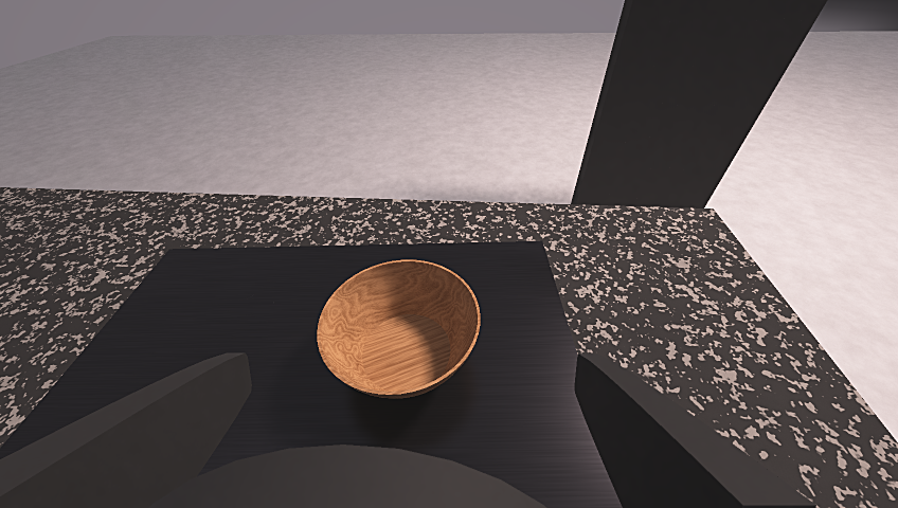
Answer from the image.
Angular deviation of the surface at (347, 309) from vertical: 23°
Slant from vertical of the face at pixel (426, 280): 22°
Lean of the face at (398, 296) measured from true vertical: 28°
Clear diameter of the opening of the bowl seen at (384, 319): 10.9cm
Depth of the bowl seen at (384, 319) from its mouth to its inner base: 4.5cm
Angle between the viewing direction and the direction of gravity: 47°
